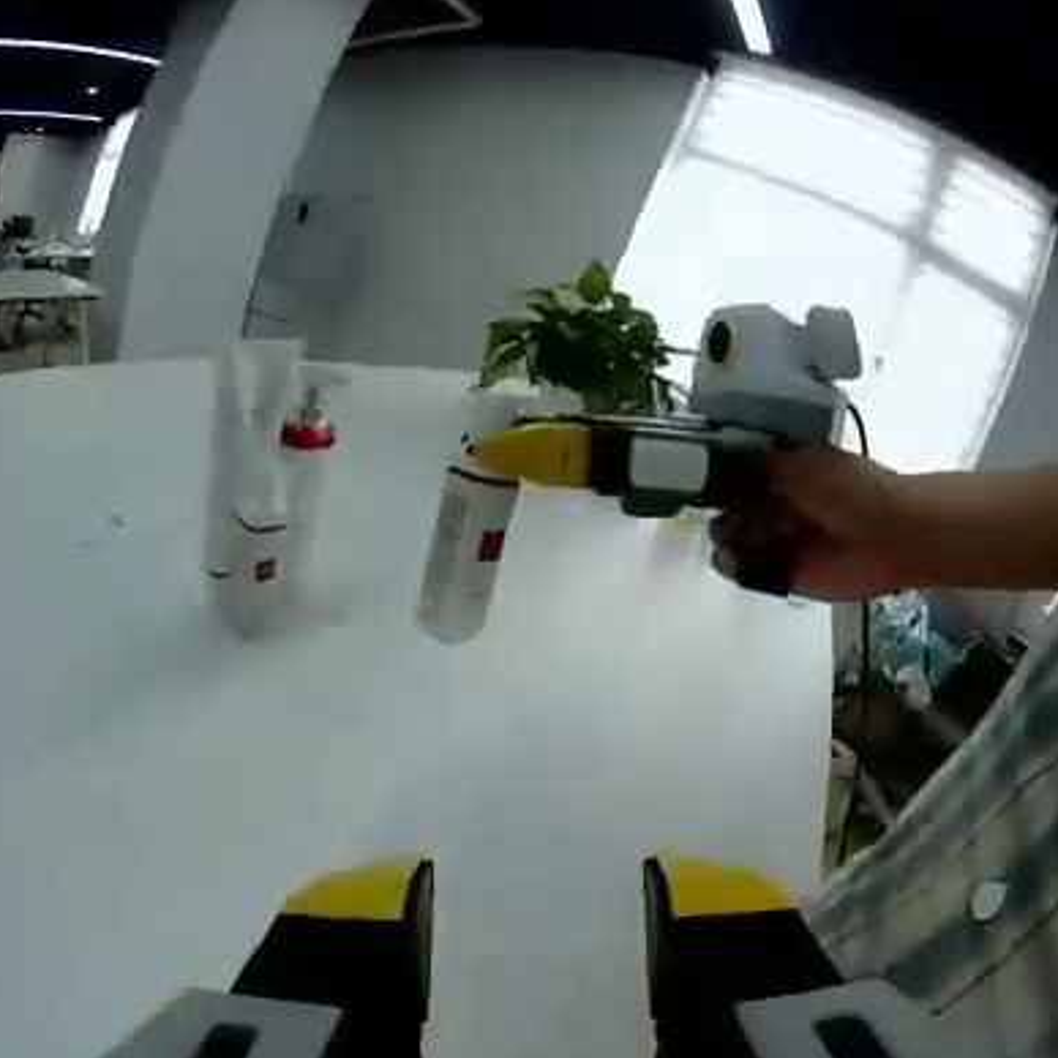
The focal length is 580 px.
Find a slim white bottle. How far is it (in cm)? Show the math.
Position in the image: (478, 505)
Edge pixels: (443, 638), (505, 392)
Apparent span = sqrt((505 - 443)^2 + (638 - 392)^2) = 254 px
Physical span ≈ 11.9 cm
Depth = focal length * physical span / apparent span = 580 * 11.9 / 254 = 27.2 cm
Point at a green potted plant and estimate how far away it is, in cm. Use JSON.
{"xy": [593, 344], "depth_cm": 97.0}
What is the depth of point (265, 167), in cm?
191.2
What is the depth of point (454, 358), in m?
2.67
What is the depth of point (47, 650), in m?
0.26
